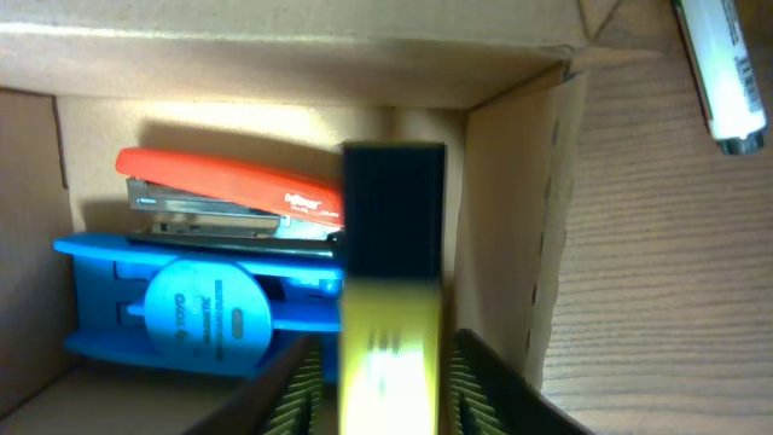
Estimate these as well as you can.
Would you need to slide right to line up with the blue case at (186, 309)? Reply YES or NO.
NO
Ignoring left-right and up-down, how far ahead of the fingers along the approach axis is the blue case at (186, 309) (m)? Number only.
0.056
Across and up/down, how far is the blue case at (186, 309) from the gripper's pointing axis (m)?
0.080 to the left and 0.029 down
